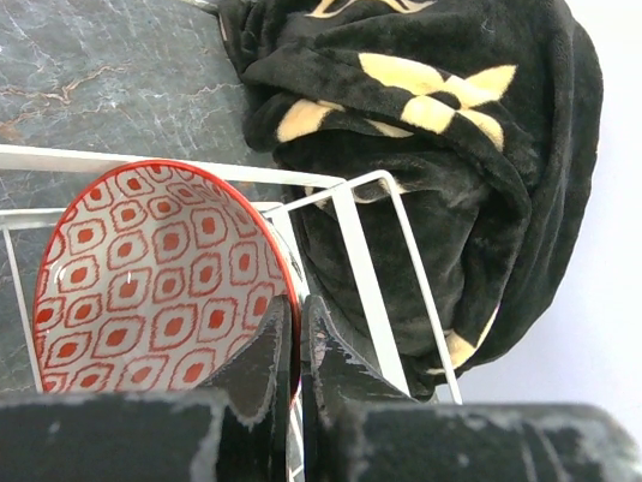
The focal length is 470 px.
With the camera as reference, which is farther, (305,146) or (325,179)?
(305,146)

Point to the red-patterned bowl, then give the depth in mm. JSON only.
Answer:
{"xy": [153, 283], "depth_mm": 191}

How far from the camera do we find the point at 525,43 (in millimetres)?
396

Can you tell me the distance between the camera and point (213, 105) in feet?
1.288

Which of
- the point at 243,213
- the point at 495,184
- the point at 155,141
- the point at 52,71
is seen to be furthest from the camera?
the point at 495,184

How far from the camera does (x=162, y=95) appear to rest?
344 mm

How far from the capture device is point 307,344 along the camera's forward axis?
0.106 metres

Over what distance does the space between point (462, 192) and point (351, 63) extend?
139 millimetres

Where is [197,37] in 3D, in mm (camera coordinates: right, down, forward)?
(-107, -175, 400)

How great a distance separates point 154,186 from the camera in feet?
0.552

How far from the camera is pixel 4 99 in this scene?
24.0cm

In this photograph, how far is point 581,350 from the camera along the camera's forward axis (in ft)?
1.880

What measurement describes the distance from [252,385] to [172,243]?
116 millimetres

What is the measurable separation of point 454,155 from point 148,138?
23.0cm

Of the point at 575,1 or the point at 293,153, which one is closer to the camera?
the point at 293,153

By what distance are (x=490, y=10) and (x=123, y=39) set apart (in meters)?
0.296

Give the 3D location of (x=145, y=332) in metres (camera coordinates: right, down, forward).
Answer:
(-0.074, 0.038, 0.193)

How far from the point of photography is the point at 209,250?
0.590 feet
